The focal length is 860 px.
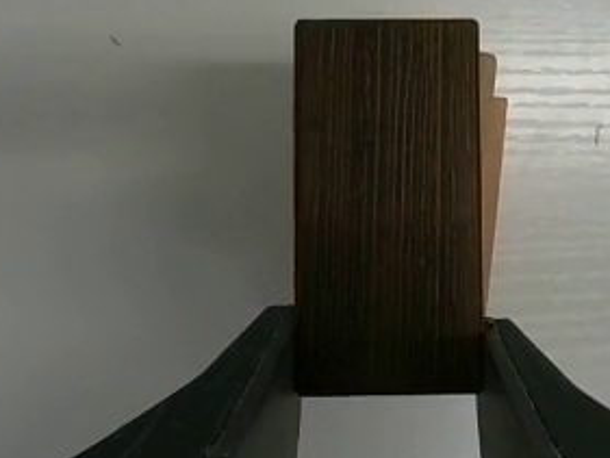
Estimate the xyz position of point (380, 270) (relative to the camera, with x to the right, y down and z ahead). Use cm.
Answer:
(1.2, 0.6, 13.4)

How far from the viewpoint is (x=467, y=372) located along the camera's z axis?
134 millimetres

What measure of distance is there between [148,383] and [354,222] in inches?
5.43

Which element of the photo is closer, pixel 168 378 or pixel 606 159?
pixel 606 159

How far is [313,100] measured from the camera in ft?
0.436

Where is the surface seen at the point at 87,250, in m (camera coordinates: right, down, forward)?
(-0.061, 0.006, 0.250)

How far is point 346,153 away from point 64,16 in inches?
5.48

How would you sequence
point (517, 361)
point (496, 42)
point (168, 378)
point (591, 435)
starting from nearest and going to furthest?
point (591, 435) → point (517, 361) → point (496, 42) → point (168, 378)

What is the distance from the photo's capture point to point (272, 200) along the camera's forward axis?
24.3 cm

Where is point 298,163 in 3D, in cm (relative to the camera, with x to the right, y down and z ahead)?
(-0.1, -1.0, 13.5)

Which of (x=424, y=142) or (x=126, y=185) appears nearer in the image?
(x=424, y=142)

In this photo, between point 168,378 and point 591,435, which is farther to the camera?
point 168,378

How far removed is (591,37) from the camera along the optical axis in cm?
22.8

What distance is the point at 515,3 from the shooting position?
22.9cm

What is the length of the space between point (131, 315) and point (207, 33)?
8.3 centimetres

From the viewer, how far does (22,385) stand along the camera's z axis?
0.257m

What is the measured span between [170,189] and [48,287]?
4.5cm

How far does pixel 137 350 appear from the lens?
0.252m

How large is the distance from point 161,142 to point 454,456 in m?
0.123

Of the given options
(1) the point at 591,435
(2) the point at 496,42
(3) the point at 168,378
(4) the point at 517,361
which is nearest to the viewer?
(1) the point at 591,435

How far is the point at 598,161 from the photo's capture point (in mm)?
232

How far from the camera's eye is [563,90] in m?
0.231

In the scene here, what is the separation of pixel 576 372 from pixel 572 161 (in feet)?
0.199
